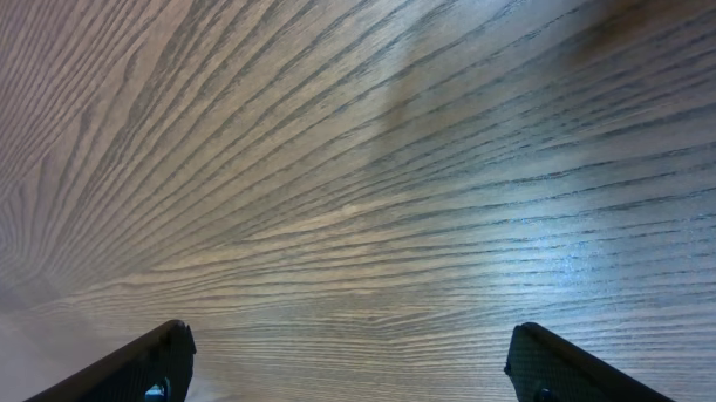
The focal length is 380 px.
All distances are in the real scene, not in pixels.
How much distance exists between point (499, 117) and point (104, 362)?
0.133 m

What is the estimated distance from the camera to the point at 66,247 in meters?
0.381

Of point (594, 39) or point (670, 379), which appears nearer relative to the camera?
point (594, 39)

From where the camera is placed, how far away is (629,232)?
13.9 centimetres

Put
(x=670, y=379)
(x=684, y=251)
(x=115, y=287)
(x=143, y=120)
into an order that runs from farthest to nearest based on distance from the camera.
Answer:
(x=115, y=287), (x=143, y=120), (x=670, y=379), (x=684, y=251)

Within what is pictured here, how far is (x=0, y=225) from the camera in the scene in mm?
432

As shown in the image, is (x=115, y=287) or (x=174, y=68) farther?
(x=115, y=287)

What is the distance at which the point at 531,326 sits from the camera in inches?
3.46

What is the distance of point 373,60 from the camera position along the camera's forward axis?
14.6 cm

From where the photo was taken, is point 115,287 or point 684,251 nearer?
point 684,251

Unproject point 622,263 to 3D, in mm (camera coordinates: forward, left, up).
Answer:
(146, -101, -24)

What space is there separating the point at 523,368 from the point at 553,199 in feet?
0.252

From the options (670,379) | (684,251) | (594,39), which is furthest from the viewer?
(670,379)

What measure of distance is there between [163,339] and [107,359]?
0.012m

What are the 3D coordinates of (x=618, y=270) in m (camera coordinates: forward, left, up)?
(0.148, -0.101, -0.027)

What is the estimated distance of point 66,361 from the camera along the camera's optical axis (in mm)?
659

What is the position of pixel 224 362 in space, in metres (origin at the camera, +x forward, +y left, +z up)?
(0.358, 0.128, -0.154)

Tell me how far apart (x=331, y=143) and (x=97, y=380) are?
0.426 feet

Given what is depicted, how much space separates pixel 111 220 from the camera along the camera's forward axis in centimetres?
30.6

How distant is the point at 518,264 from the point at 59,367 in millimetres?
891

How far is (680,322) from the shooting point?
0.149 m

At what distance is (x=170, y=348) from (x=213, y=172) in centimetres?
15.2

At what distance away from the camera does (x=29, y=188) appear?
0.344 meters
